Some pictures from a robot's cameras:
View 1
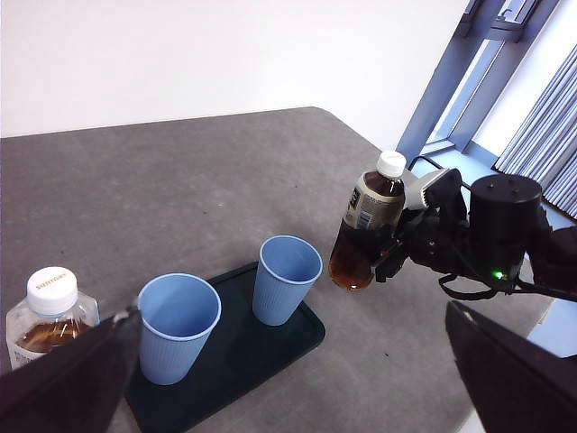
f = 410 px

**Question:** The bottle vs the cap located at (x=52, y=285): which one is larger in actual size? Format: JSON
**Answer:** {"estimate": "bottle"}

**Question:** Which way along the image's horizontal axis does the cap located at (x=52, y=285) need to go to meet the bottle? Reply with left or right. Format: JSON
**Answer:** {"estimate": "right"}

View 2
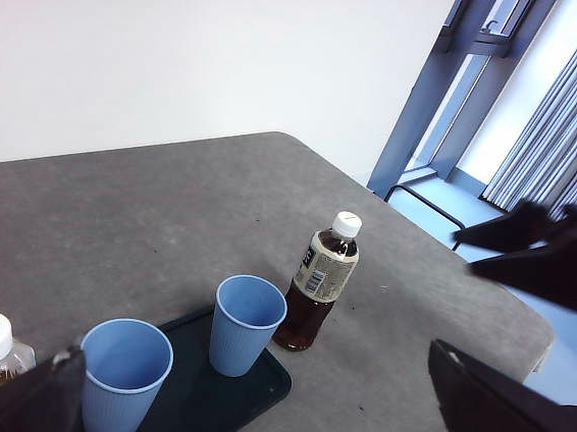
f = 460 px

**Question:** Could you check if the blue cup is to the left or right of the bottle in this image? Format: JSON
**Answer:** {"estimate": "left"}

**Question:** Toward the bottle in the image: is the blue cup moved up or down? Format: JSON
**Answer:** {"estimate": "up"}

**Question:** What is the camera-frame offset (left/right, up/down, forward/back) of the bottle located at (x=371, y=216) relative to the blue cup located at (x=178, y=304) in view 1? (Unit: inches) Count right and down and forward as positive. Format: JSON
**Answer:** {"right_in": 9.0, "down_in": -3.9, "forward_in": 2.4}

